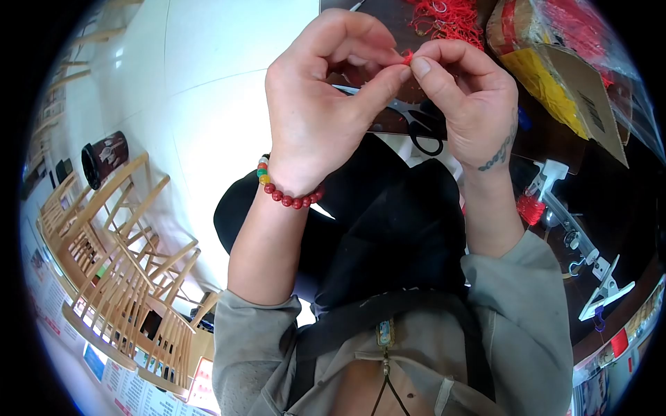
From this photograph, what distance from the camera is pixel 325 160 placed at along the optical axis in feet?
0.425

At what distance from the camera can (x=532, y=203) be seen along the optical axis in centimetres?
29.1

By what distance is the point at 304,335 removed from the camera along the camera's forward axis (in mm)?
231

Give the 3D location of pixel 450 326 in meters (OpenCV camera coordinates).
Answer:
(0.102, 0.107, 0.176)

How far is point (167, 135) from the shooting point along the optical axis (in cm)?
62.5

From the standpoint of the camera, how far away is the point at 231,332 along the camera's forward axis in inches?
7.61

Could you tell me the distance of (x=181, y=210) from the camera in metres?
0.926

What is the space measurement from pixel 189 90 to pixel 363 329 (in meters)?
0.909

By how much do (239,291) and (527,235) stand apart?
0.364 m

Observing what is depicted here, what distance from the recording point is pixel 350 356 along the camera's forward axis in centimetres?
17.2

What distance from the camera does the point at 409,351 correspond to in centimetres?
16.9

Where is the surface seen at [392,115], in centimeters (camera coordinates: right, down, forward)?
(5.4, -12.2, 22.6)

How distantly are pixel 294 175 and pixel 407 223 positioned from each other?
224 mm

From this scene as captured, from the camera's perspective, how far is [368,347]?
17.9cm

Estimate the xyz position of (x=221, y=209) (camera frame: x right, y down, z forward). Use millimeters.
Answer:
(-174, -14, 260)
